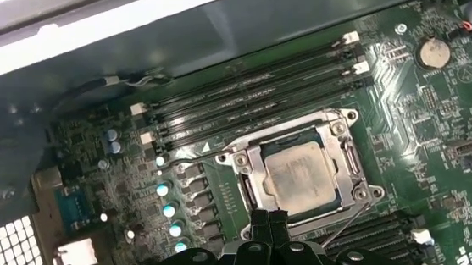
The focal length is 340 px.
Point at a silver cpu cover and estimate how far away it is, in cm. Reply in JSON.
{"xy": [298, 166], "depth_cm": 22.4}
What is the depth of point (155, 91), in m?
0.236
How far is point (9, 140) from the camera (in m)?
0.166
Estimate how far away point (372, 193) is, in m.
0.228
